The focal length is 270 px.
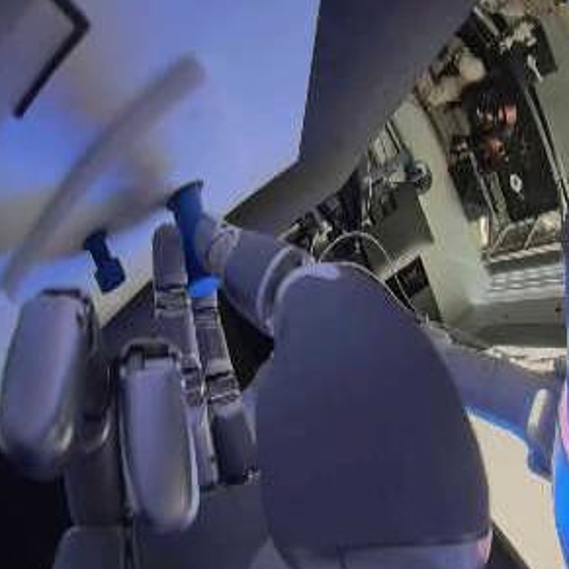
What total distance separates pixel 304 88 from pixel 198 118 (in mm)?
67

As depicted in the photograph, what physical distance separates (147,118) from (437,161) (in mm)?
3350

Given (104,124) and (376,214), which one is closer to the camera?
(104,124)

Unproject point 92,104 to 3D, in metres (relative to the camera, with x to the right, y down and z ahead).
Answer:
(-0.051, -0.042, 0.056)

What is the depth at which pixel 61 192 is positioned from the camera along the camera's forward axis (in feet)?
0.224

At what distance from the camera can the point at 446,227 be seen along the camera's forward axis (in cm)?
279.9

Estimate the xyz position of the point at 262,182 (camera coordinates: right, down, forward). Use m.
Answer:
(-0.018, -0.070, 0.222)

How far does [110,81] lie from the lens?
0.055 metres

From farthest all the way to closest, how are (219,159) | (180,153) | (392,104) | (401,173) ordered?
(401,173) > (392,104) > (219,159) > (180,153)

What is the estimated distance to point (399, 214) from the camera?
1.483m

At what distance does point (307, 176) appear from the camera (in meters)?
0.315

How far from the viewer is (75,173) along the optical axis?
2.66 inches

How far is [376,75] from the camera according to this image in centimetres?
17.1

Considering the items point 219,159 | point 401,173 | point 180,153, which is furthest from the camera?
point 401,173

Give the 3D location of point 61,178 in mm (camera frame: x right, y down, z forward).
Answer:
(-70, -30, 65)

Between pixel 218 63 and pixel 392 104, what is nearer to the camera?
pixel 218 63

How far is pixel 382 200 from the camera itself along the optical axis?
1.481m

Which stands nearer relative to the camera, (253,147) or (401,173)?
(253,147)

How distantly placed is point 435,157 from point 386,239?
189.0 centimetres

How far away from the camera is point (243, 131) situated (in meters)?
0.130

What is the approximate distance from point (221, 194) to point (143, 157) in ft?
0.303

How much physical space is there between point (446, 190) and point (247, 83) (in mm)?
3356
